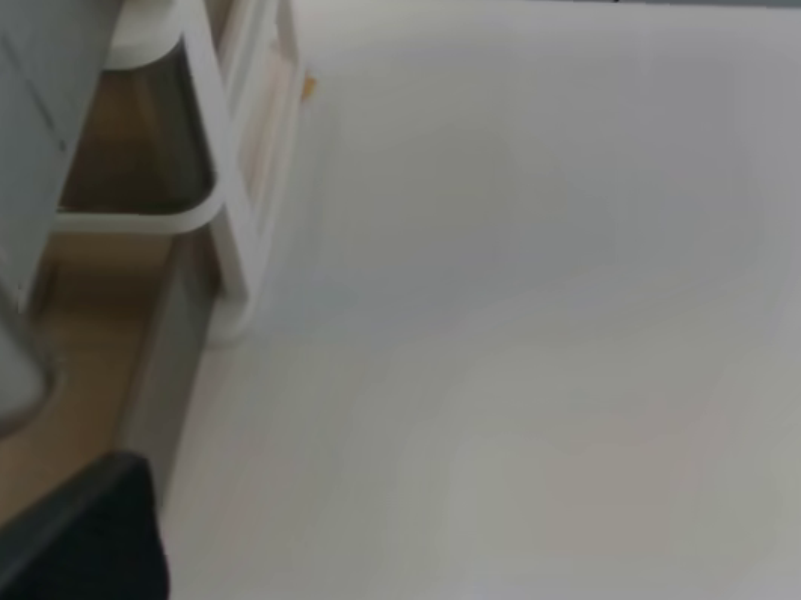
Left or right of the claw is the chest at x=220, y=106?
Left.

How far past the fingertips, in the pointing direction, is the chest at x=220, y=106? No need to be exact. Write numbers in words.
Two hundred seventy-eight millimetres.

